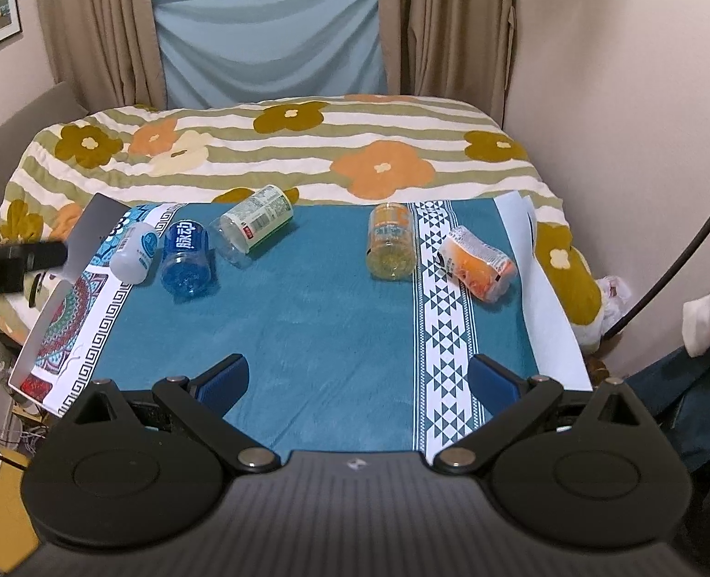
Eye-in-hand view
Relative to the camera, point (117, 191) sits at a depth of 93.0 cm.
The range from the camera to point (637, 195) is 59.1 cm.
Depth-wise, of point (616, 269) and point (390, 61), the nearer is point (616, 269).
